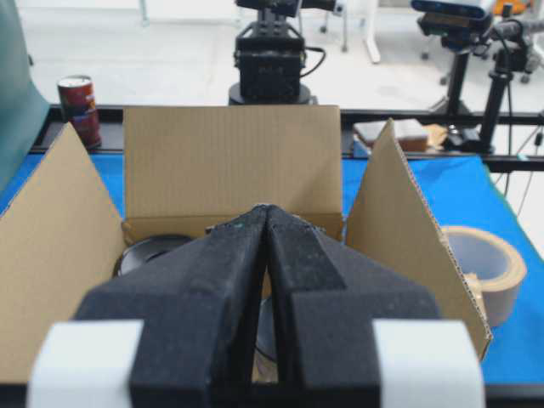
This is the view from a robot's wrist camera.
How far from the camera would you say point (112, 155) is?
It's about 65.9 cm away.
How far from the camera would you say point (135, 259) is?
It's about 44.3 cm away.
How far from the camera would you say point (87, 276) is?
It's about 39.8 cm away.
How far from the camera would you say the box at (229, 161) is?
It's about 44.9 cm away.
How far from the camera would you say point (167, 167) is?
It's about 45.0 cm away.
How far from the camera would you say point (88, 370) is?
It's about 6.3 cm away.
